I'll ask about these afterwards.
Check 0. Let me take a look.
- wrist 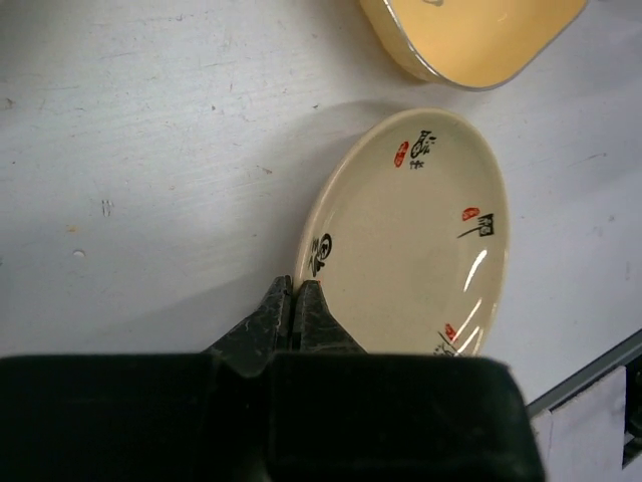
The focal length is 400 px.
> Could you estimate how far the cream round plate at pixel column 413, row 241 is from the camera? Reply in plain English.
Relative to the camera, the cream round plate at pixel column 413, row 241 sits at a depth of 0.208 m.
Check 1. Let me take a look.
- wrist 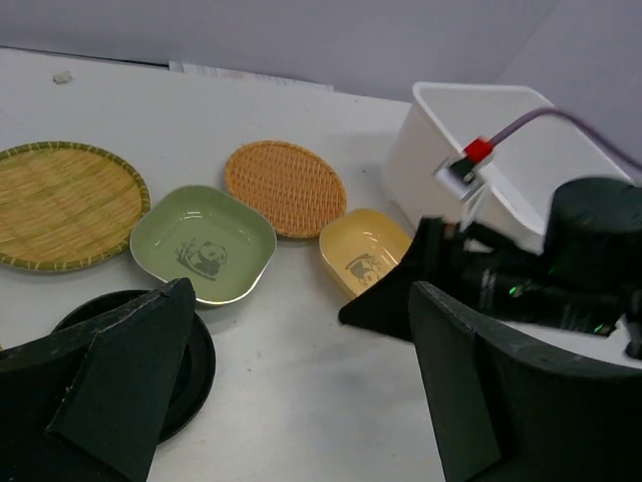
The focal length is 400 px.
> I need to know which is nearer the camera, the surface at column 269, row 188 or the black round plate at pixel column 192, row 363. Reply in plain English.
From the camera's viewpoint, the closer of the surface at column 269, row 188 and the black round plate at pixel column 192, row 363 is the black round plate at pixel column 192, row 363.
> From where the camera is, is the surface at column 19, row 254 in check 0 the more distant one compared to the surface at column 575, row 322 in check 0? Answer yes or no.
no
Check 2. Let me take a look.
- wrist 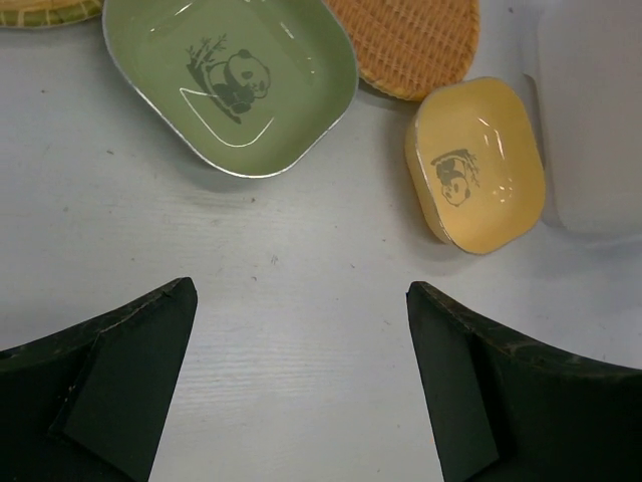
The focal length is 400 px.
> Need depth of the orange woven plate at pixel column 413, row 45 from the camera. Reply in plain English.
In camera coordinates, the orange woven plate at pixel column 413, row 45 has a depth of 0.336 m.
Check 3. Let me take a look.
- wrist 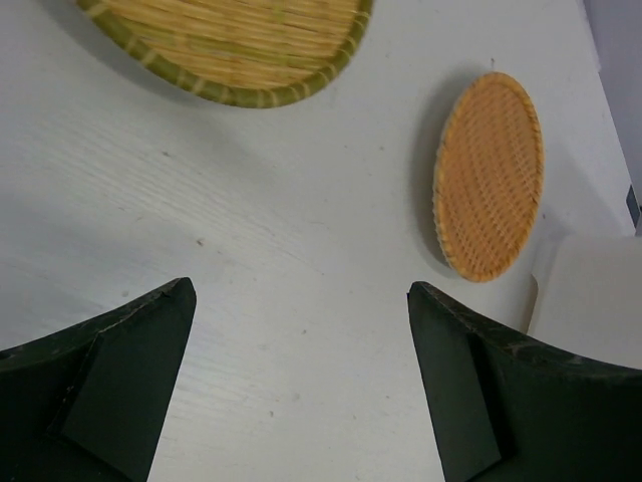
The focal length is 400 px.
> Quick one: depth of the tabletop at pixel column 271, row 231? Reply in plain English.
The scene depth at the tabletop at pixel column 271, row 231 is 0.230 m.
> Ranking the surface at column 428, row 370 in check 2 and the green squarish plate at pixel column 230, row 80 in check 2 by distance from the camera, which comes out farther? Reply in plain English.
Out of the surface at column 428, row 370 in check 2 and the green squarish plate at pixel column 230, row 80 in check 2, the one further from the camera is the green squarish plate at pixel column 230, row 80 in check 2.
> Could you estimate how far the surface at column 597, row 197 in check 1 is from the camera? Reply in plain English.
The distance from the camera to the surface at column 597, row 197 in check 1 comes out to 0.243 m.
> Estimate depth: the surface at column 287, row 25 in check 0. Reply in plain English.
The estimated depth of the surface at column 287, row 25 in check 0 from the camera is 0.169 m.
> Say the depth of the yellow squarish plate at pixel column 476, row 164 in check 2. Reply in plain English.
The distance from the camera to the yellow squarish plate at pixel column 476, row 164 in check 2 comes out to 0.375 m.
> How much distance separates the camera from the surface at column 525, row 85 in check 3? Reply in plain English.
The camera sees the surface at column 525, row 85 in check 3 at a depth of 0.392 m.
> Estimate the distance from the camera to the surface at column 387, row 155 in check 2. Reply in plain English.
The distance between the lens and the surface at column 387, row 155 in check 2 is 0.332 m.
